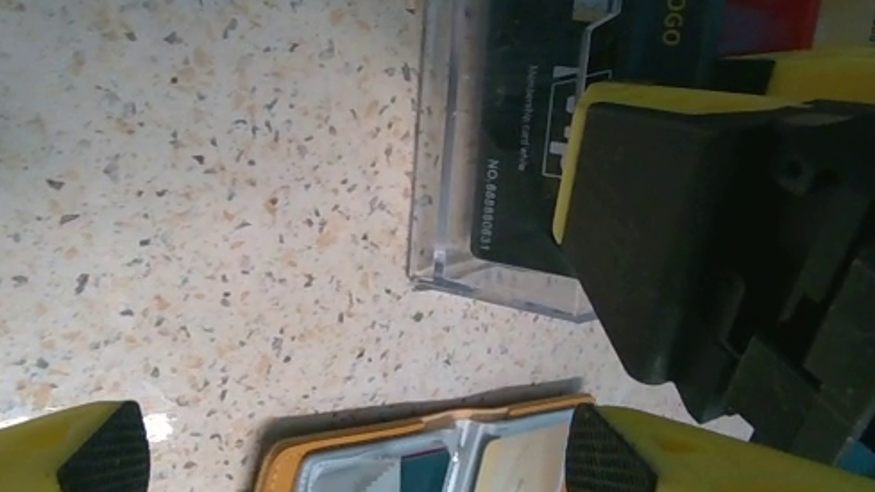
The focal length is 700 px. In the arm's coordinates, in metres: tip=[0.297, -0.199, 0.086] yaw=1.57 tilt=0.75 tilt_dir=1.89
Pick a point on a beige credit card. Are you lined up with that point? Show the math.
Beige credit card: pixel (870, 0)
Going straight down, the gripper lands at: (126, 276)
Offset right in the image ≈ 0.196 m
Offset up in the image ≈ 0.058 m
Image right, in the arm's axes = (cos(yaw), sin(yaw)) = (cos(1.57), sin(1.57)) = (0.001, 1.000)
Image up, in the arm's axes = (-sin(yaw), cos(yaw)) = (-1.000, 0.001)
Move = offset right * image right + offset up * image up = 0.196 * (0.001, 1.000) + 0.058 * (-1.000, 0.001) = (-0.058, 0.196) m
New position = tip + move = (0.297, -0.199) + (-0.058, 0.196) = (0.239, -0.003) m
Length of the move = sqrt((-0.058)^2 + 0.196^2) = 0.204 m
Lined up (within 0.02 m)? 0.204 >= 0.02, so no
